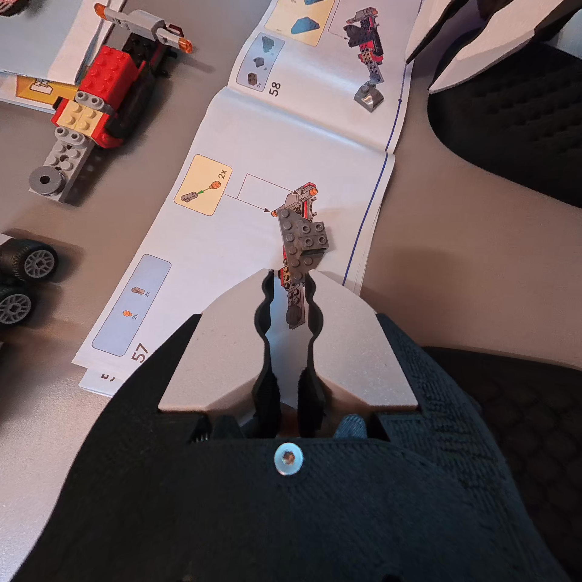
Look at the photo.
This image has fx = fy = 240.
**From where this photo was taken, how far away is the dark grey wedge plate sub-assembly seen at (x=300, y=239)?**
5.6 inches

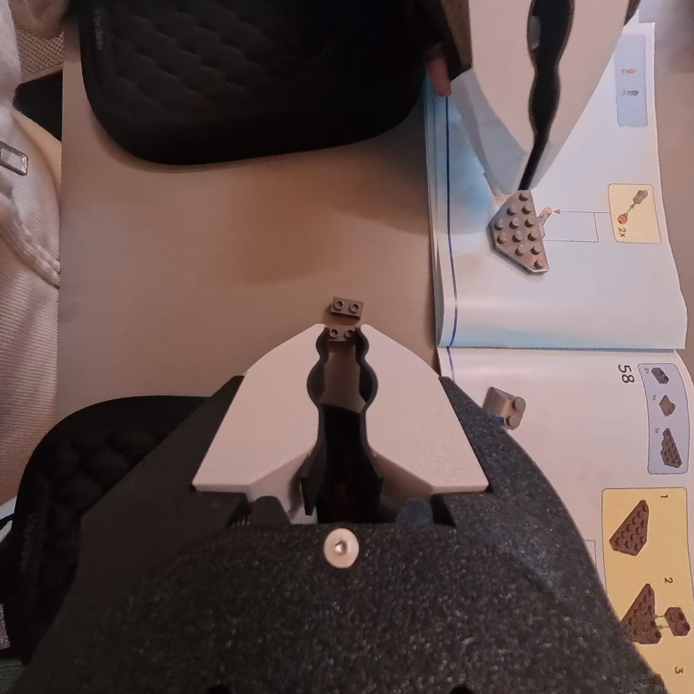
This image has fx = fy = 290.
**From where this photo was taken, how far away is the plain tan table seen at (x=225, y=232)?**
6.3 inches

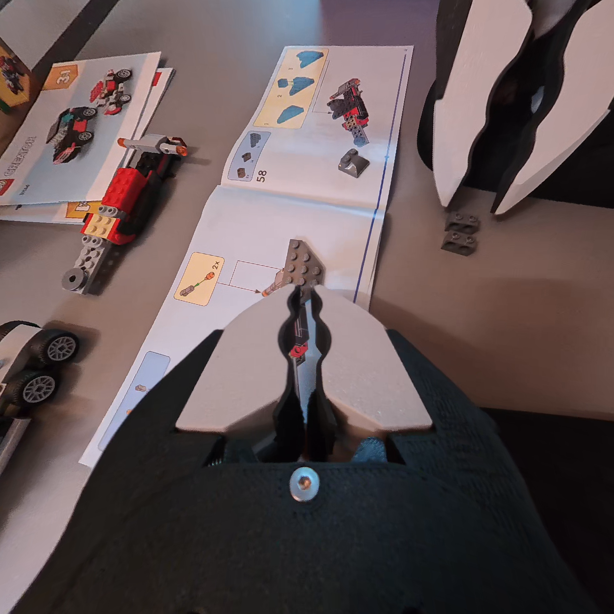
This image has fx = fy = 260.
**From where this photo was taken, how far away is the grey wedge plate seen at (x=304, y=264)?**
6.6 inches

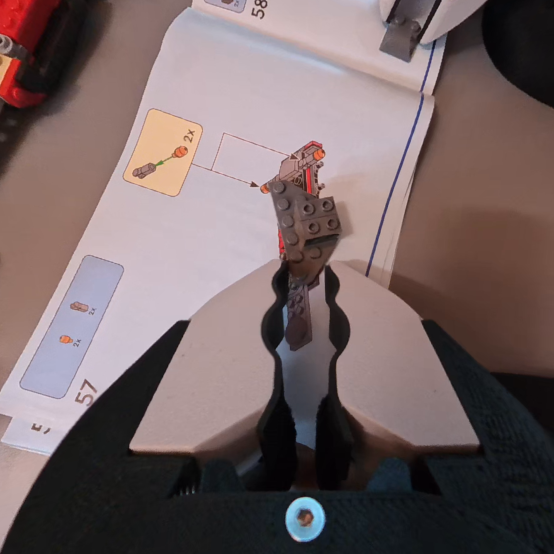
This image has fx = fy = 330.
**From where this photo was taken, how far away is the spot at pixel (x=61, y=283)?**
5.7 inches

